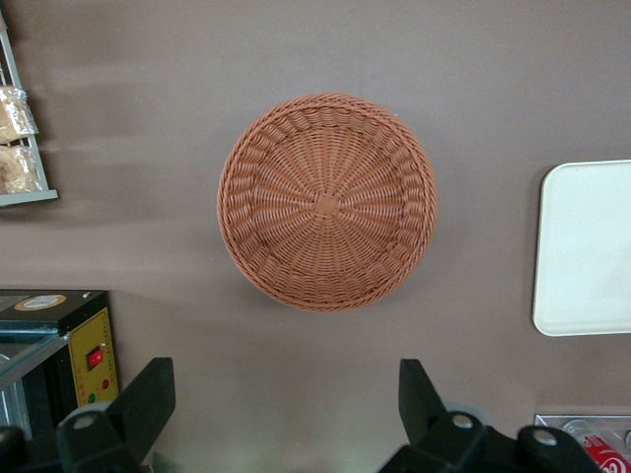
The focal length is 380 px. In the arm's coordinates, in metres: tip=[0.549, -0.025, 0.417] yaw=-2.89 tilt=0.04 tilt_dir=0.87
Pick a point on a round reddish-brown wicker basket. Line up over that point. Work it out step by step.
Round reddish-brown wicker basket: pixel (327, 202)
Spot straight below the gripper: (317, 225)
Offset right in the image ≈ 0.016 m
Offset up in the image ≈ 0.033 m
Image right, in the arm's axes = (cos(yaw), sin(yaw)) = (cos(-2.89), sin(-2.89)) = (-0.969, -0.249)
Image up, in the arm's axes = (-sin(yaw), cos(yaw)) = (0.249, -0.969)
Move = offset right × image right + offset up × image up = 0.016 × (-0.969, -0.249) + 0.033 × (0.249, -0.969) = (-0.007, -0.036) m
Target = tip + move = (0.549, -0.025) + (-0.007, -0.036) = (0.542, -0.061) m
Length of the move = √((-0.007)² + (-0.036)²) = 0.037 m
Lined up before the move (within 0.02 m)? 0.037 ≥ 0.02, so no
